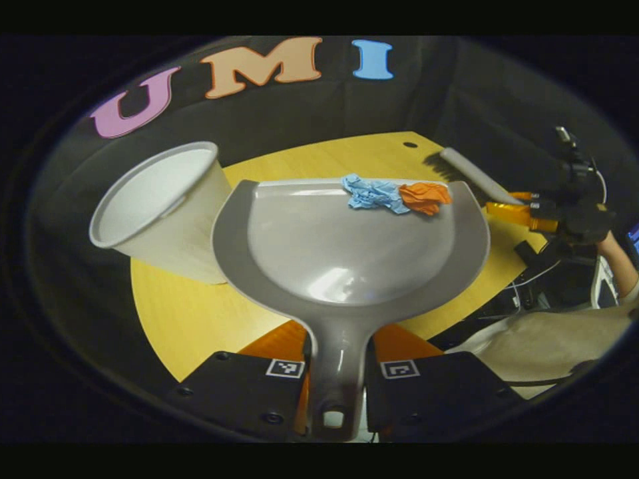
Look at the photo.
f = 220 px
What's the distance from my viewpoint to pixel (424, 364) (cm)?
Approximately 6.3 centimeters
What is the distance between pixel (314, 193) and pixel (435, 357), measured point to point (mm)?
Approximately 167 millimeters
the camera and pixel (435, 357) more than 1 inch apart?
Yes
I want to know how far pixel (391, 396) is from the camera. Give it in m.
Approximately 0.048 meters
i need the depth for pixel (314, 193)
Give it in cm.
Approximately 18.6 centimeters
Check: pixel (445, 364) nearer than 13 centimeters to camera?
Yes
